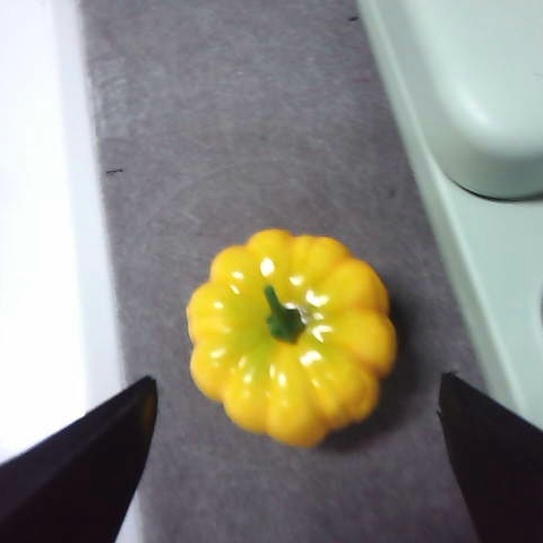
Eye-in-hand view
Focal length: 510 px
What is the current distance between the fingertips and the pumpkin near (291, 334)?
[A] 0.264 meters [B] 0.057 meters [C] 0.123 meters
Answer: B
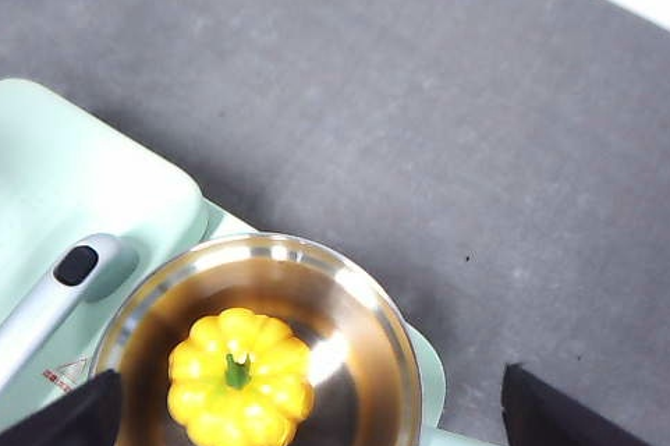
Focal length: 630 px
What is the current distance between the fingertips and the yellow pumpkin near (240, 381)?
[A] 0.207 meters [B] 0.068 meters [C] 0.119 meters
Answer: A
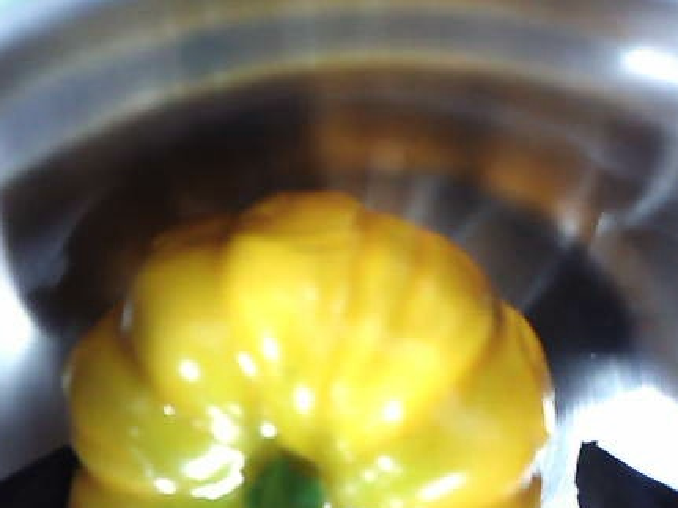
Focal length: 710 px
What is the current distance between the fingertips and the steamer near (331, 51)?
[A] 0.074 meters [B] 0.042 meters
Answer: A
